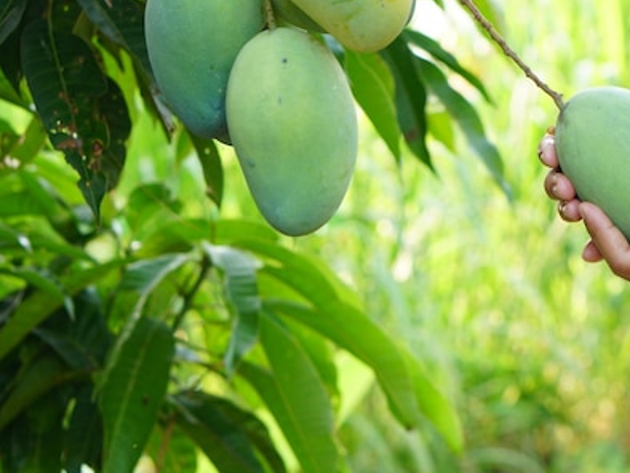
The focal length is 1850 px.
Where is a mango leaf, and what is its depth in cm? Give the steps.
Pixel: (77, 106)
Opposite edges: (39, 19), (111, 187)
Span in pixels = √((111 − 39)² + (187 − 19)²) = 183 px
Real span ≈ 12.0 cm
Distance = focal length × real span / span in pixels = 1850 × 12.0 / 183 = 121.3 cm
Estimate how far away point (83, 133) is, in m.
1.22
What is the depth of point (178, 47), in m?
1.00
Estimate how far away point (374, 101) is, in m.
1.42
